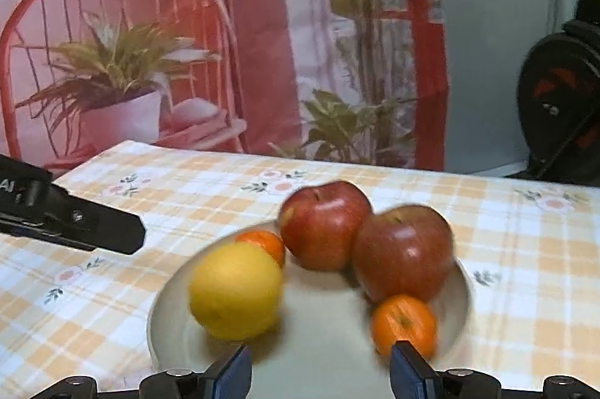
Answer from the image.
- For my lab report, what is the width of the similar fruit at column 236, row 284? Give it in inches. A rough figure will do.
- 2 in
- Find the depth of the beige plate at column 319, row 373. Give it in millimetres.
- 251 mm
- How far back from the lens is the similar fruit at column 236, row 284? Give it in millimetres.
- 252 mm
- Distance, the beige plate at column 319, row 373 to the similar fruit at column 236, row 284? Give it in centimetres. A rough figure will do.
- 7 cm
